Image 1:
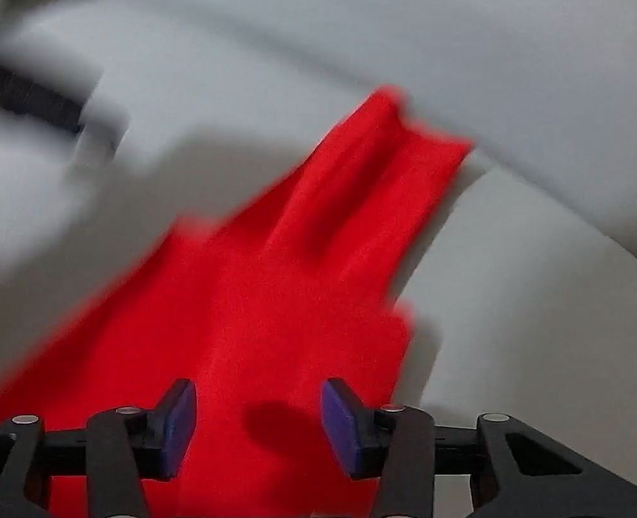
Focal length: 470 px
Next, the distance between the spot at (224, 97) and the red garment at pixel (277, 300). 23.8 cm
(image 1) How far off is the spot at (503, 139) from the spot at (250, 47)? 28.5 cm
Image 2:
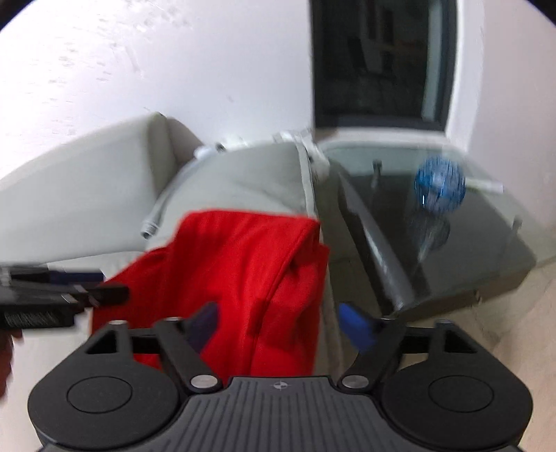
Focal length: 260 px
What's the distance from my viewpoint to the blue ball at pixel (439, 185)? 35.4 cm
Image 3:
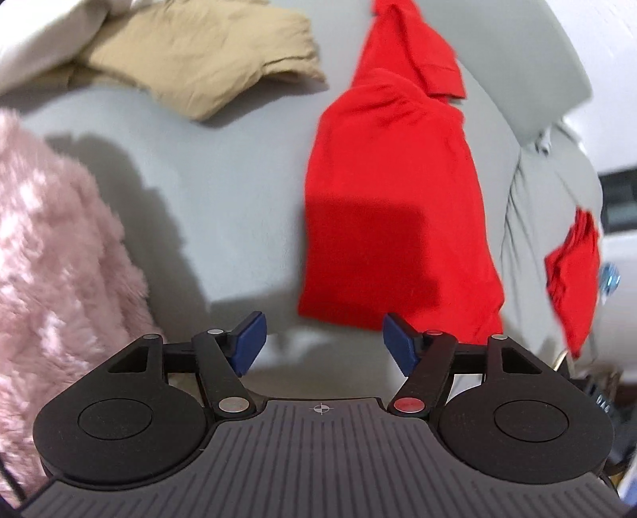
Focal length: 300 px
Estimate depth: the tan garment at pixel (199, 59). 13.7 cm
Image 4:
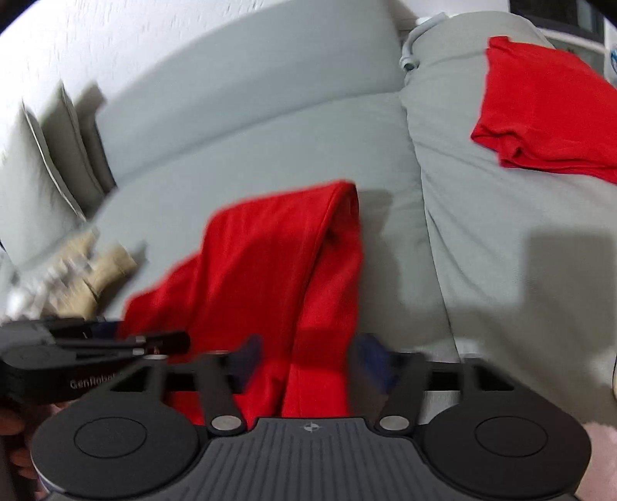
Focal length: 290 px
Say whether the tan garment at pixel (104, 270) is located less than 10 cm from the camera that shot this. No
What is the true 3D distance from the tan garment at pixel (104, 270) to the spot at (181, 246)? 12.5 cm
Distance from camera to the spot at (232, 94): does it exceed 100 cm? No
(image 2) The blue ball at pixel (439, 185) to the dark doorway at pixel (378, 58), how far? 51.0 cm
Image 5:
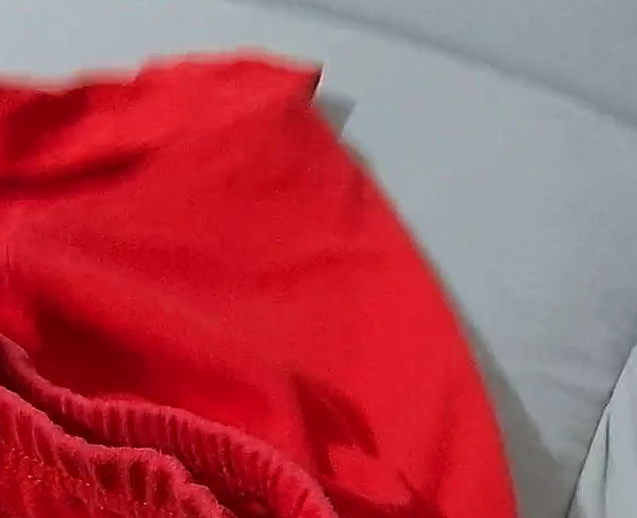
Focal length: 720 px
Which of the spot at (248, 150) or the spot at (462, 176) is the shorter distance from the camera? The spot at (248, 150)
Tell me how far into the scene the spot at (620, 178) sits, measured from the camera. 50.2 cm
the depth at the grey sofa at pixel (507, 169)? 48.3 cm
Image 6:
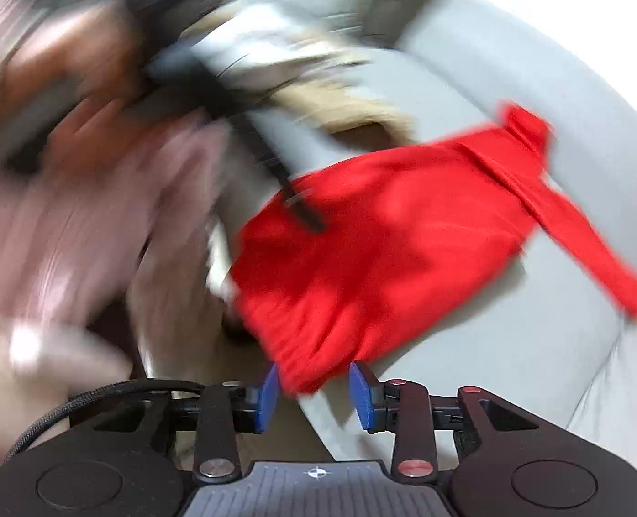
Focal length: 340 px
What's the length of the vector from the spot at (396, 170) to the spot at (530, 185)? 25.8 cm
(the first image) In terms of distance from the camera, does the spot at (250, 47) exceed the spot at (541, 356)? Yes
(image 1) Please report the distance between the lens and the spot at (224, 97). 41.5 cm
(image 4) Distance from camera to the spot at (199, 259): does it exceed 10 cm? Yes
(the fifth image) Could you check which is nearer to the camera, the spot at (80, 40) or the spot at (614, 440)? The spot at (614, 440)
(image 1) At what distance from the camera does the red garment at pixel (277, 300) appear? 26.4 cm
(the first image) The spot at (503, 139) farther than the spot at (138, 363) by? 14.3 cm
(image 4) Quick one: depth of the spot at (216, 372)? 7.8 cm
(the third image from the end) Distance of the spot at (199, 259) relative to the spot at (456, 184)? 25.4 cm
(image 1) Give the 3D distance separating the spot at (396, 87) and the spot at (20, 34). 53.6 cm
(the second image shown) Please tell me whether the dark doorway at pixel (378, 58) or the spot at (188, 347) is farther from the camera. The dark doorway at pixel (378, 58)
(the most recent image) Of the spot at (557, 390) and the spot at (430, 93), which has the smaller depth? The spot at (557, 390)
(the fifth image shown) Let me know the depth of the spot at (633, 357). 33.3 cm
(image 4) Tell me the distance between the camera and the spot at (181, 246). 36.3 cm
